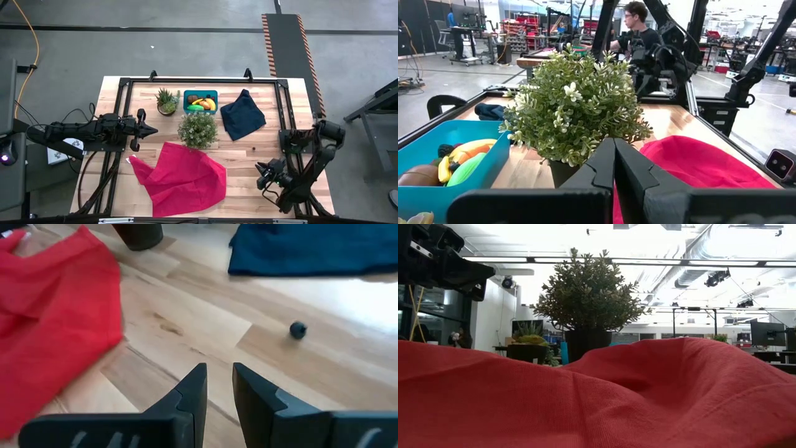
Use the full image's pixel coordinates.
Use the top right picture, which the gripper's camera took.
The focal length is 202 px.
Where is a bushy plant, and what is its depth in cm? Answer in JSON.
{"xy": [575, 109], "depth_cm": 22.4}
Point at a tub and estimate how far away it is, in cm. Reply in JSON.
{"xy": [435, 134], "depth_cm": 36.1}
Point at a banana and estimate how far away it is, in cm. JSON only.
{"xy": [474, 144], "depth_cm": 36.7}
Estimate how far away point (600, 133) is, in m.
0.22
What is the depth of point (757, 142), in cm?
239.4
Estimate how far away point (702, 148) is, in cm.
41.3
